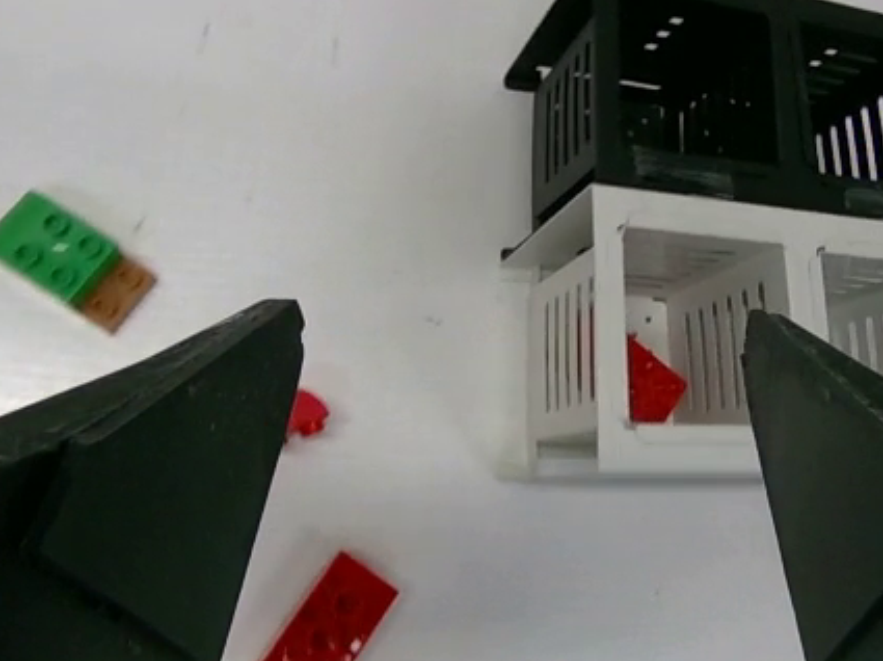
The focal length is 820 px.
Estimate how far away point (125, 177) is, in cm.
37.5
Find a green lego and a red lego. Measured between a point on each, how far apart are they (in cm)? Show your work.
Green lego: at (44, 242), depth ≈ 33.1 cm
Red lego: at (345, 605), depth ≈ 33.9 cm
Gap across the image ≈ 19.5 cm
Depth gap = 33.9 - 33.1 = 0.8 cm
Total distance = √(gap across the image² + depth gap²) = √(19.5² + 0.8²) = 19.5 cm
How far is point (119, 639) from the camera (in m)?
0.090
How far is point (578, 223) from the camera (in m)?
0.341
